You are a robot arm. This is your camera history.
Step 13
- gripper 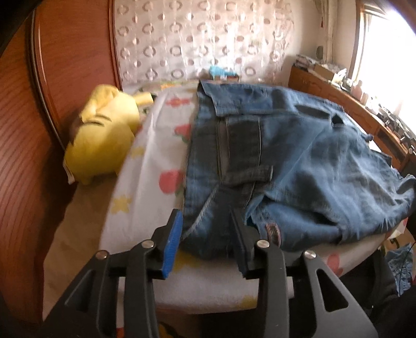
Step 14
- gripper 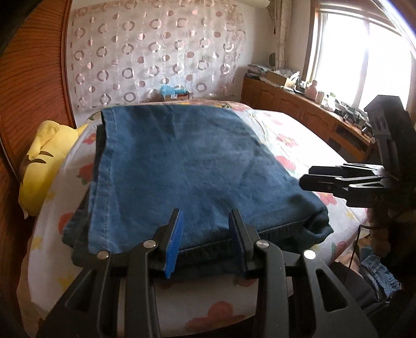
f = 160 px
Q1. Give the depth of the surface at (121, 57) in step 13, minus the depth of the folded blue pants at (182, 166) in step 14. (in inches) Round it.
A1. 47in

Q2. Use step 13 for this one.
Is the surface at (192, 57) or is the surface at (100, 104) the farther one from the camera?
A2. the surface at (192, 57)

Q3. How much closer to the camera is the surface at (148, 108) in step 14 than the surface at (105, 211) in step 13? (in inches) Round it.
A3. 6in

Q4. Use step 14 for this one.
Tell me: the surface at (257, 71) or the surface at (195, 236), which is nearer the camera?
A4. the surface at (195, 236)

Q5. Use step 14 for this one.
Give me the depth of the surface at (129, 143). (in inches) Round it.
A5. 8in

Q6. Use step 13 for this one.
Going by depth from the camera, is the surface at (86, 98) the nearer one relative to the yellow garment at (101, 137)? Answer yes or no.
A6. no

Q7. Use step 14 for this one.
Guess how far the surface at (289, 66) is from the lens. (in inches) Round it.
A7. 63in

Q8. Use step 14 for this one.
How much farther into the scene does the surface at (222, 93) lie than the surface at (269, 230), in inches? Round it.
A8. 75in

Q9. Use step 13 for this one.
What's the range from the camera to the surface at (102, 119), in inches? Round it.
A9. 15in

